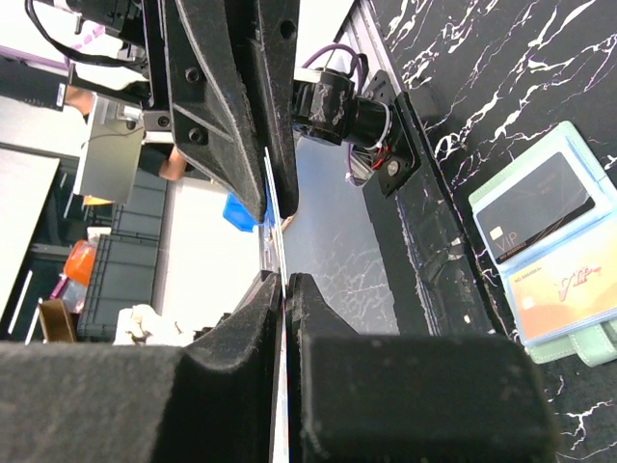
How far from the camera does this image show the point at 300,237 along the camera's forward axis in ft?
2.48

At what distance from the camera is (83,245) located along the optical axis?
7.522 feet

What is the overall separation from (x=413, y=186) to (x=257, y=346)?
1.352 ft

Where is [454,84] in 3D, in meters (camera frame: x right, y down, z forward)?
(0.160, -0.166, 0.414)

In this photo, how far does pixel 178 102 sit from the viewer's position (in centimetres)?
18.0

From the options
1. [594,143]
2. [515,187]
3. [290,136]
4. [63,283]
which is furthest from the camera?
[63,283]

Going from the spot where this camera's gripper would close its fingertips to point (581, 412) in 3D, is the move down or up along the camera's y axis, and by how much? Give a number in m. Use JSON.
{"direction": "down", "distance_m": 0.102}

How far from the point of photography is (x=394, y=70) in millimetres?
530

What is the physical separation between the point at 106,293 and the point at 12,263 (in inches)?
32.74

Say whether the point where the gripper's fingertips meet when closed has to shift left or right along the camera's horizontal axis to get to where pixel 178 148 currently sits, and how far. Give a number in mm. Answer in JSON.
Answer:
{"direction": "left", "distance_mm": 57}

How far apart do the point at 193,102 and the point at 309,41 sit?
626mm

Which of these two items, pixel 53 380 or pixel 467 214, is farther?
pixel 467 214

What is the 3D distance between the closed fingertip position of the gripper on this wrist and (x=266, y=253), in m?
0.80

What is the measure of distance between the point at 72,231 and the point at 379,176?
277.7 cm

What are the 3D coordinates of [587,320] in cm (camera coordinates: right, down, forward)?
(18.0, 5.5, 24.2)

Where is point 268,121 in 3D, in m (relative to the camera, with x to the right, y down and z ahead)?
(-0.017, -0.046, 0.154)

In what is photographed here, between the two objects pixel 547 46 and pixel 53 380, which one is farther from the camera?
pixel 547 46

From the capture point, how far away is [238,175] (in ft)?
0.53

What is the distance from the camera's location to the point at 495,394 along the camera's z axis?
3.1 cm

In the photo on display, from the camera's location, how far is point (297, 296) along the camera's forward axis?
116 mm

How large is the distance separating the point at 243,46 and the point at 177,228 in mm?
2530

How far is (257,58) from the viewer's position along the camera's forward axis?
0.16 meters

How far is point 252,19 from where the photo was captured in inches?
6.33

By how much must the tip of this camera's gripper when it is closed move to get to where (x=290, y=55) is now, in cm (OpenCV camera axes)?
(0.0, -9.4, 1.3)

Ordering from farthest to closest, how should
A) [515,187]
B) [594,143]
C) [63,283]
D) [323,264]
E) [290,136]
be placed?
[63,283] → [323,264] → [515,187] → [594,143] → [290,136]

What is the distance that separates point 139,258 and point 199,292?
0.41 meters

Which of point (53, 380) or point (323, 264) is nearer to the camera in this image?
point (53, 380)
